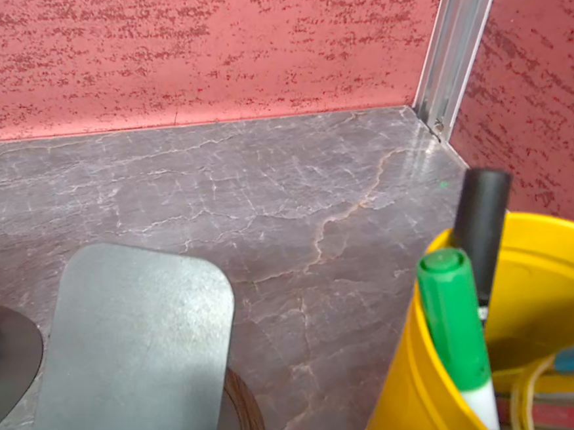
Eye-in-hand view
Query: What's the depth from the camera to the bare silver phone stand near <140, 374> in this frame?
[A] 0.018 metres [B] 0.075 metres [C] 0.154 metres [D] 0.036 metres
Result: [C]
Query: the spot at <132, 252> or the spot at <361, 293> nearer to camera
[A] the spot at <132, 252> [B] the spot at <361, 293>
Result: [A]
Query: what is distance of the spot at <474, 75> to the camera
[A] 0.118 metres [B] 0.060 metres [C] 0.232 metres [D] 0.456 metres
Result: [D]
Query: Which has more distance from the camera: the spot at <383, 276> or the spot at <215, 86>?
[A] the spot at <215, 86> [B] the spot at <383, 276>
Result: [A]
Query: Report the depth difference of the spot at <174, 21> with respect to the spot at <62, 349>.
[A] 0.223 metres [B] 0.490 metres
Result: [A]
